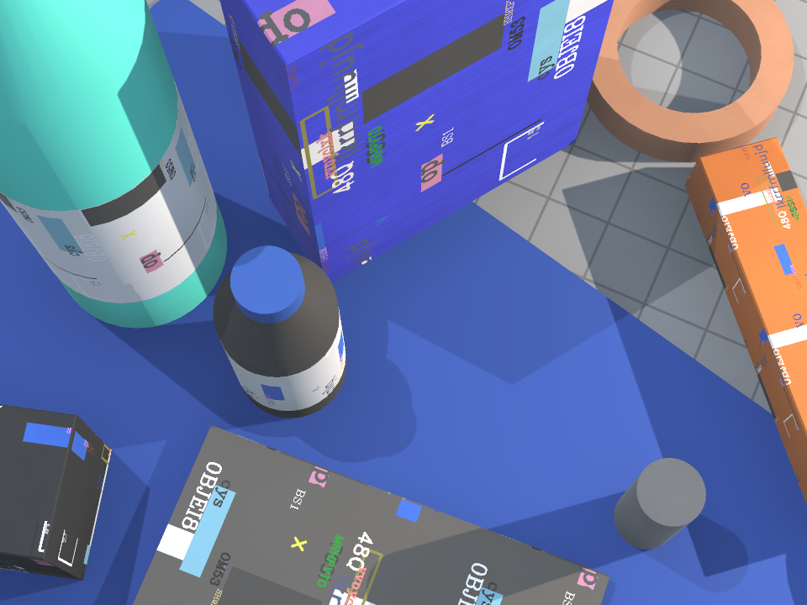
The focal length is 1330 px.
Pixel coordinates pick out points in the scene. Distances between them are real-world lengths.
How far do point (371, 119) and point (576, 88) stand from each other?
0.142 m

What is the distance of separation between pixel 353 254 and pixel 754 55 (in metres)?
0.245

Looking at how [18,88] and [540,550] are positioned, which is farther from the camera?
[540,550]

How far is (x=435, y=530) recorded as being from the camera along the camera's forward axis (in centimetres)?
63.5

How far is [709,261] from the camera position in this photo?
0.690 meters

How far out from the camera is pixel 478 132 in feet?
2.034

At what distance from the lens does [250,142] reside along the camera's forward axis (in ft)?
2.333

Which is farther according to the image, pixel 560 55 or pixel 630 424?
pixel 630 424

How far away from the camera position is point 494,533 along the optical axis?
0.635 meters

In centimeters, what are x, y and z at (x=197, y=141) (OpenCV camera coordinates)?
(-11.0, -8.6, 71.1)

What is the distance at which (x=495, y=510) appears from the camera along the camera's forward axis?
2.125 feet

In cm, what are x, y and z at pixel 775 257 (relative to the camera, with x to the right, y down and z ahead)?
(18.2, -2.2, 65.0)

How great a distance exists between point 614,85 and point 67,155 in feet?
1.047

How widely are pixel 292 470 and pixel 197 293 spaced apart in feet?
0.337

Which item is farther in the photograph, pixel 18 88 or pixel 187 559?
pixel 187 559

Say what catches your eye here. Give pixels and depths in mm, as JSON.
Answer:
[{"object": "cylinder", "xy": [660, 503], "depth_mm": 580}]

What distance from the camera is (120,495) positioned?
65.1 cm

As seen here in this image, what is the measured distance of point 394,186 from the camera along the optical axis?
0.620 meters
